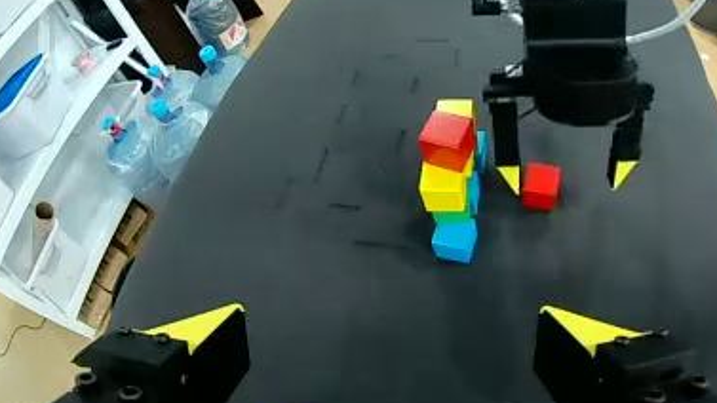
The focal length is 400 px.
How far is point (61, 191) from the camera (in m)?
1.445
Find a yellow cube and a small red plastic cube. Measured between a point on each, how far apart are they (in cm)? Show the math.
Yellow cube: pixel (444, 187), depth ≈ 28.5 cm
Small red plastic cube: pixel (542, 177), depth ≈ 33.6 cm
Offset across the image ≈ 9.7 cm
Depth offset = 33.6 - 28.5 = 5.1 cm
Total distance = √(offset across the image² + depth offset²) = √(9.7² + 5.1²) = 11.0 cm
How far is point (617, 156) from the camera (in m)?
0.296
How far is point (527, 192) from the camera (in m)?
0.336
